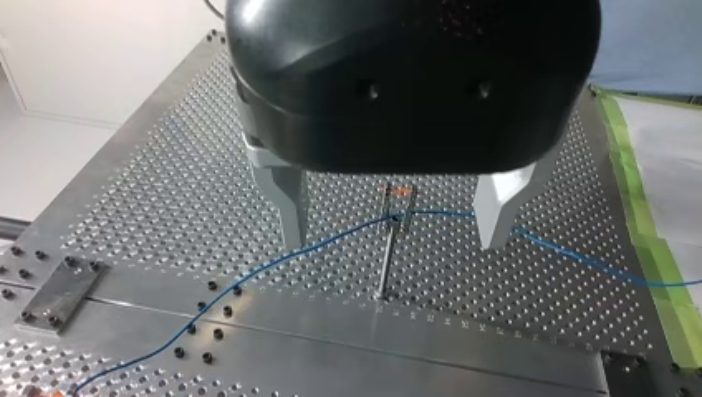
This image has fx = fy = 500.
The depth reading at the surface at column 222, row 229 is sixty-six centimetres.
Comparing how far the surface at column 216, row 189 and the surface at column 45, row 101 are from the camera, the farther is the surface at column 45, row 101.
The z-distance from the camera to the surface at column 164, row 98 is eighty-eight centimetres.
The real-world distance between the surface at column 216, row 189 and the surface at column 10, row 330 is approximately twenty-nine centimetres.
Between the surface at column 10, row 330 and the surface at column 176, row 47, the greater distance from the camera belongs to the surface at column 176, row 47.
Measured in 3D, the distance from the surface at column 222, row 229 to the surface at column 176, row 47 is one hundred twenty-two centimetres.
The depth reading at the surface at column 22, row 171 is one hundred seventy-three centimetres.
